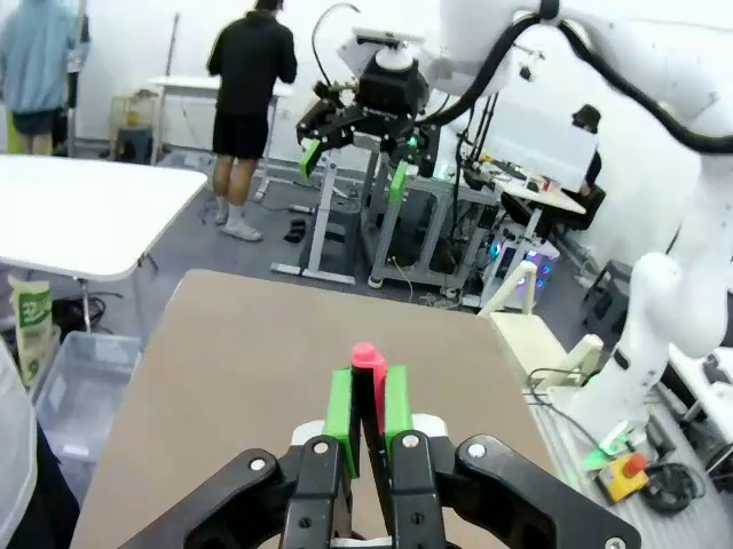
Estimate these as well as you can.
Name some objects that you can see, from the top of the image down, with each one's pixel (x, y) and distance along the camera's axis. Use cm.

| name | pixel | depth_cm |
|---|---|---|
| white table | [180, 86] | 284.4 |
| computer monitor | [542, 144] | 221.6 |
| black office chair | [518, 212] | 281.3 |
| white table | [85, 221] | 77.8 |
| gray metal frame | [377, 243] | 255.6 |
| green and white bag | [32, 301] | 117.6 |
| clear plastic bin | [78, 403] | 129.1 |
| white table | [718, 405] | 77.9 |
| yellow emergency stop box | [625, 476] | 60.9 |

